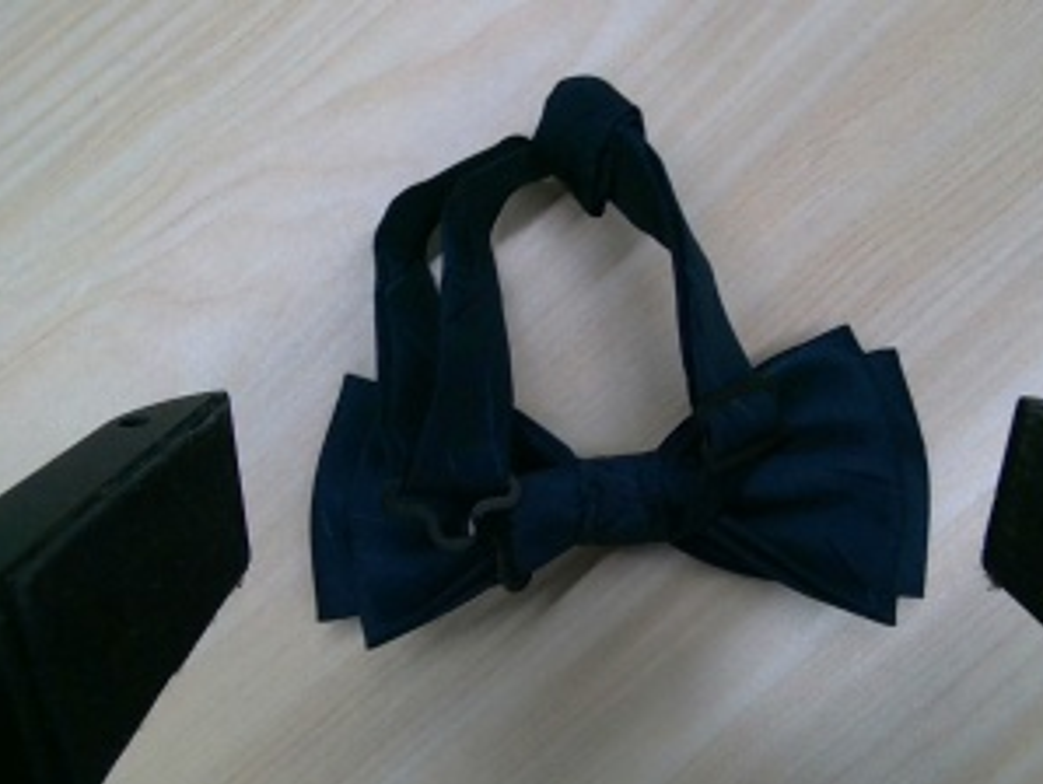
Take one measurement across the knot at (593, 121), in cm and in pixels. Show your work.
Real size ≈ 1.8 cm
Edge pixels: (562, 178), (611, 89)
Apparent size = √((611 - 562)² + (178 - 89)²) = 102 px
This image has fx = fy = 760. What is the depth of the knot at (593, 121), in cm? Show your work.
Depth = focal length × real size / apparent size = 760 × 1.8 / 102 = 13.4 cm
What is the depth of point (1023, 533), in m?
0.089
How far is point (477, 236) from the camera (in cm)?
14.7
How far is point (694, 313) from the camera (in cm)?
13.1
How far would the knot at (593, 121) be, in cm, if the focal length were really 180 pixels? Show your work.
Depth = focal length × real size / apparent size = 180 × 1.8 / 102 = 3.2 cm
